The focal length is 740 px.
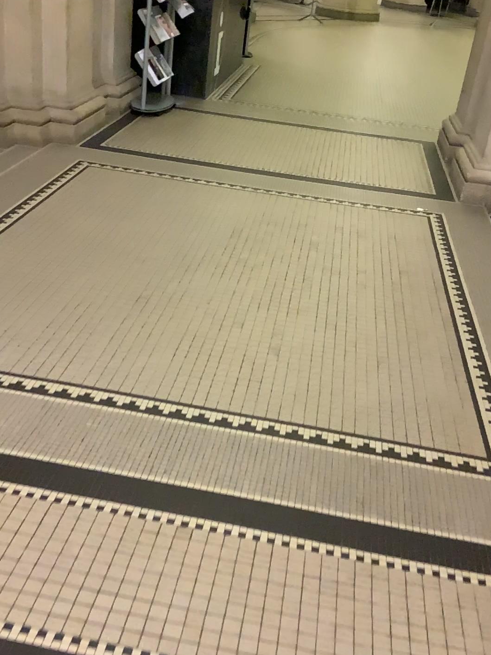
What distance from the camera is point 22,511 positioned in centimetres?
200

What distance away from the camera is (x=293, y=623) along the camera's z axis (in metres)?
1.79

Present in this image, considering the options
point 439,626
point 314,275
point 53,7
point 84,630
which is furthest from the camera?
point 53,7

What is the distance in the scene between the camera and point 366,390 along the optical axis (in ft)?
9.06

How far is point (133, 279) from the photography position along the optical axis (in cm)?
339

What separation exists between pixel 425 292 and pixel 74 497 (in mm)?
2176

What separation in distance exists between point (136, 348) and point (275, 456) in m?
0.78

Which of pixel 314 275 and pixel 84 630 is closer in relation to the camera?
pixel 84 630

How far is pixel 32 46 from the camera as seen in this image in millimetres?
4902

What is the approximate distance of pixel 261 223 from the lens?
14.0ft

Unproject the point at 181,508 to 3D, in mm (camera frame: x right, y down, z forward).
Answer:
(-180, 512, 2094)

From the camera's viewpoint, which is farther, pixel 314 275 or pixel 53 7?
pixel 53 7

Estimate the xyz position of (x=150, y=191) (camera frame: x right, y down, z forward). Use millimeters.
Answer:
(-584, -834, 4511)

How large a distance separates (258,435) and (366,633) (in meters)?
0.80

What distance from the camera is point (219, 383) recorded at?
8.83 ft

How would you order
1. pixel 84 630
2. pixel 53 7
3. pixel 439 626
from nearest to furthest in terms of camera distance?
pixel 84 630 → pixel 439 626 → pixel 53 7

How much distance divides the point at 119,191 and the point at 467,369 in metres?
2.42

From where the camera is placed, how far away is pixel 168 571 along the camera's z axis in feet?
6.18

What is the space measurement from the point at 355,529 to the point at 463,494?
1.37 ft

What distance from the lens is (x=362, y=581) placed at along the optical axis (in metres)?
1.93

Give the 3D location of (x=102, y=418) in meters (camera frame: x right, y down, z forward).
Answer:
(-0.47, 0.30, 2.42)

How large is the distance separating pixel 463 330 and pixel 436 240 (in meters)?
1.18
